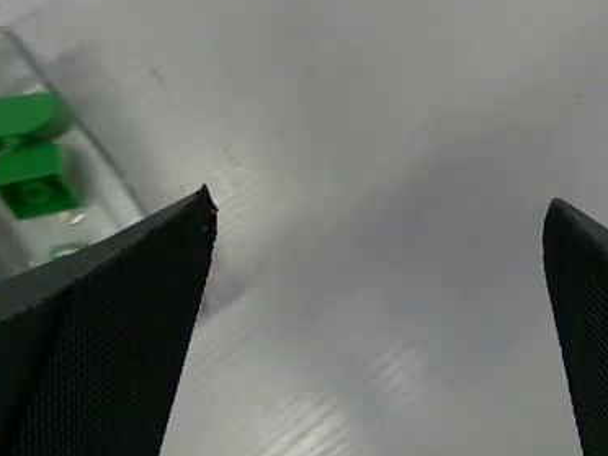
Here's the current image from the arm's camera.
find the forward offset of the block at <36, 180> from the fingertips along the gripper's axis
about 9.5 centimetres
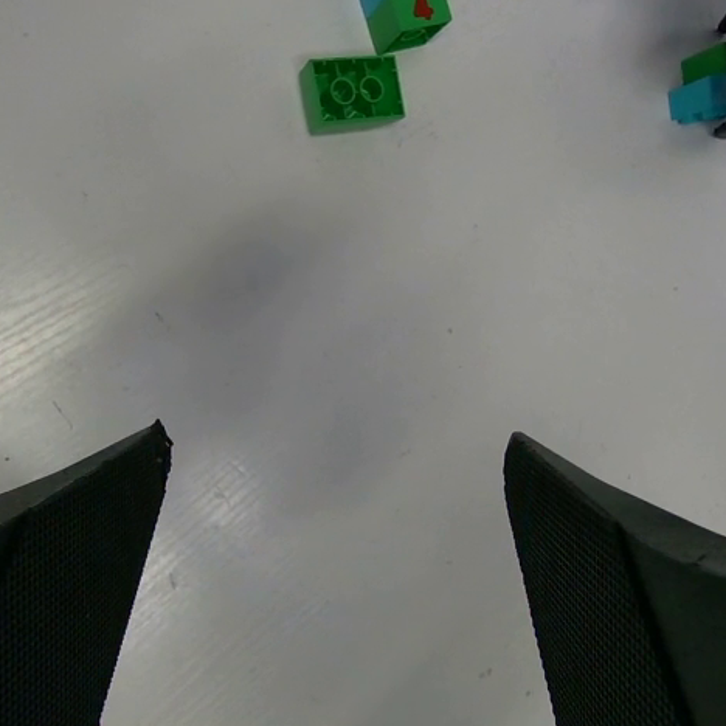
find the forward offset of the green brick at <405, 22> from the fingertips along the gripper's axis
about 24.8 centimetres
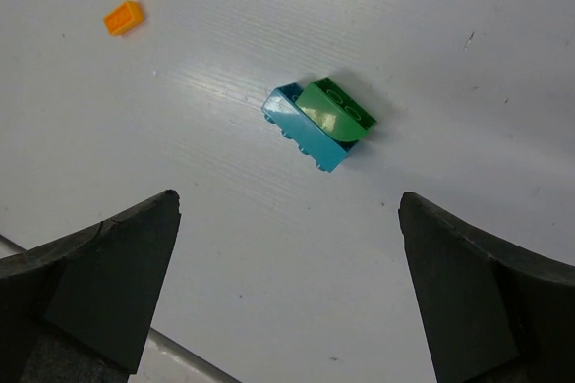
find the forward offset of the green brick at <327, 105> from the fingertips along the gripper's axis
about 9.5 centimetres
